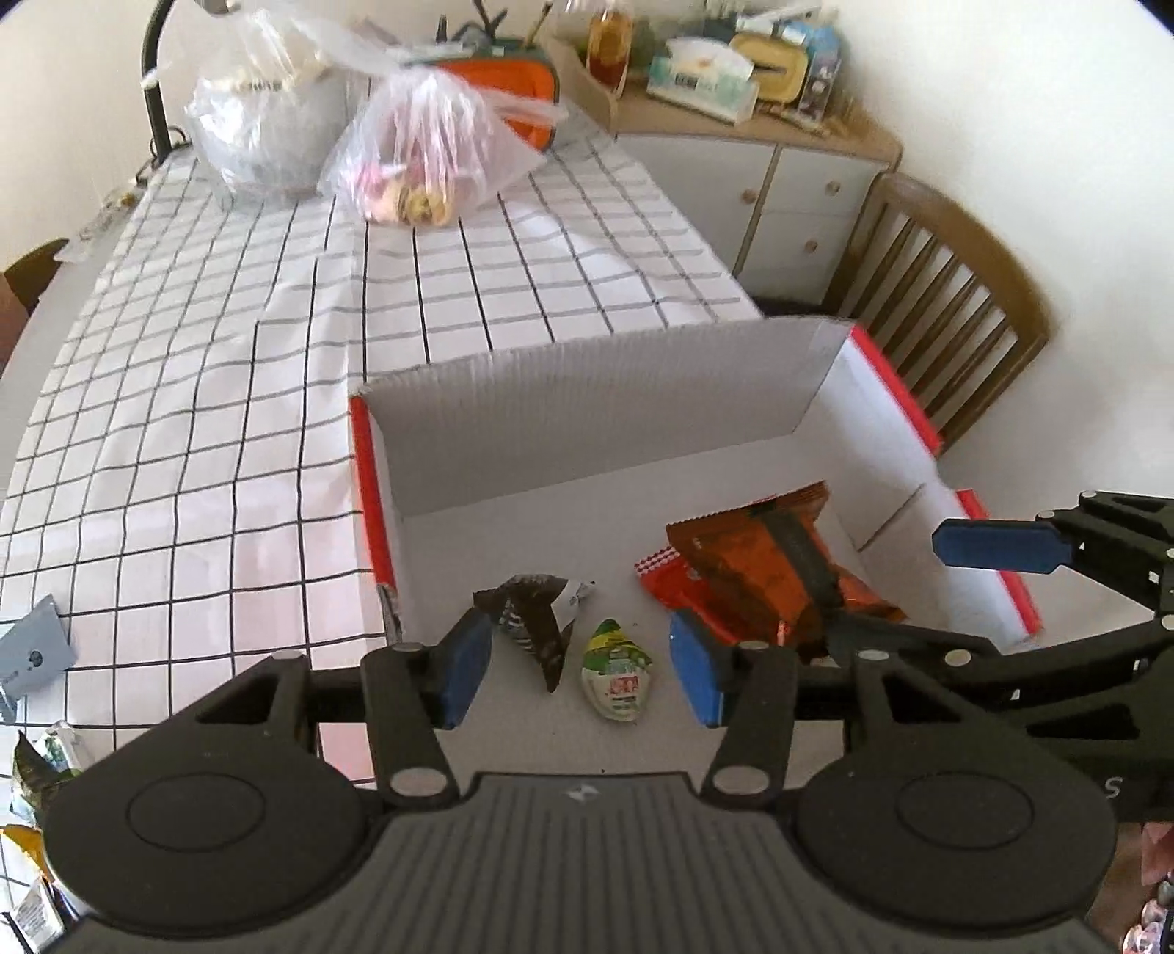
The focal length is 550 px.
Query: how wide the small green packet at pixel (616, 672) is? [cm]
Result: 3.5 cm
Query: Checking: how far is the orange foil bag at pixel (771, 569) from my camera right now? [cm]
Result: 22.9 cm
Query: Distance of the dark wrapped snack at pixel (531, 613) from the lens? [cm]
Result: 24.7 cm
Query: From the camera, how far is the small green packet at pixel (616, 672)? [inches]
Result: 10.1 in
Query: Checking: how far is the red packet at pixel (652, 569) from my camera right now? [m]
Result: 0.296 m
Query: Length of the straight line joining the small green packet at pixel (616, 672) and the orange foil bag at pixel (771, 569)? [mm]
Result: 90 mm
